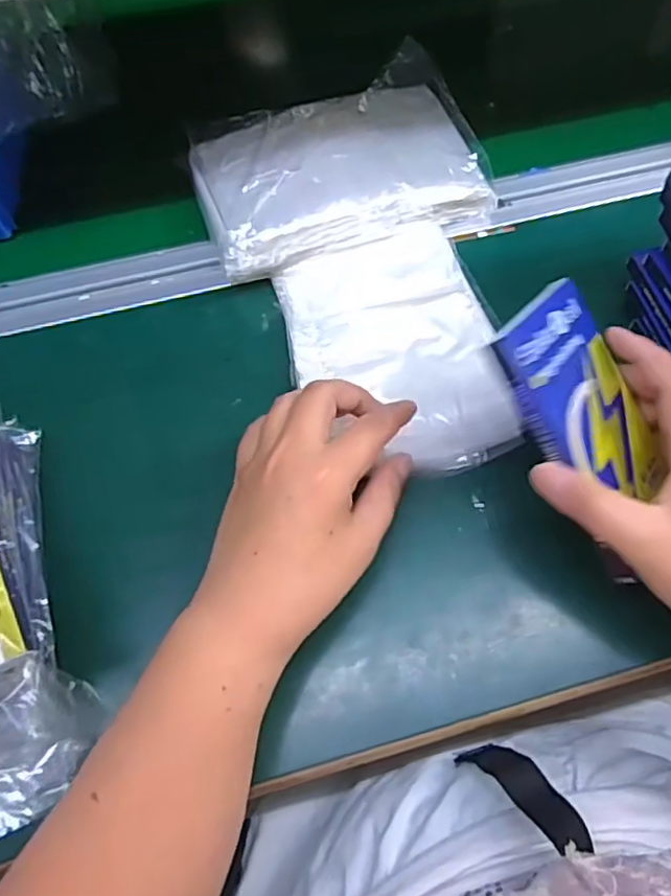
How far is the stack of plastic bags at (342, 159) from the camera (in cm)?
44.6
